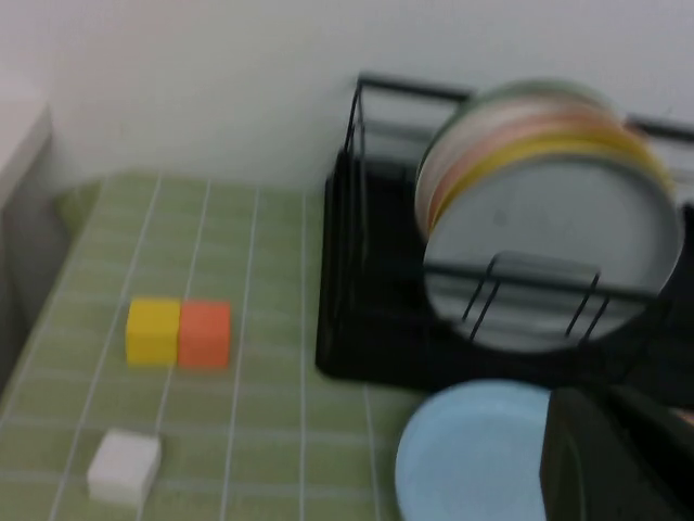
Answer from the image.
### Does this frame include the small white cube?
Yes

### Guess how far the spot at pixel <95, 227> is from the lens. I need it in cm.
Close to 63.3 centimeters.

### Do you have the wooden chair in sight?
No

### Range to the spot at pixel <135, 162>? I need it in cm.
Roughly 73.0 centimeters from the viewpoint.

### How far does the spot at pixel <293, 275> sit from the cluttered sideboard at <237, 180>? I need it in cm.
I can't find the cluttered sideboard in this picture.

